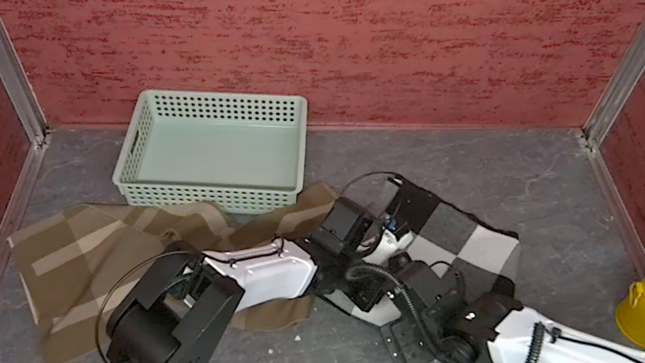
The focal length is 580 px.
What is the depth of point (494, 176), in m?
1.16
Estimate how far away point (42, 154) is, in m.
1.23
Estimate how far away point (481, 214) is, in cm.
108.9
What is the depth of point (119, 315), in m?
0.58
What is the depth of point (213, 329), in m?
0.56
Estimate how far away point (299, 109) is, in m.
1.18
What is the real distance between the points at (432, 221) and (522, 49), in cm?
37.1
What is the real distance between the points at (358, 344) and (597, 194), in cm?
58.8
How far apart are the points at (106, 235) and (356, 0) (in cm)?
61.3
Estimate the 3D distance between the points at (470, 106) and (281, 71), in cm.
40.7
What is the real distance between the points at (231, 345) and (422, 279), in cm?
37.3
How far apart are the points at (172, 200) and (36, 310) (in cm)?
29.0
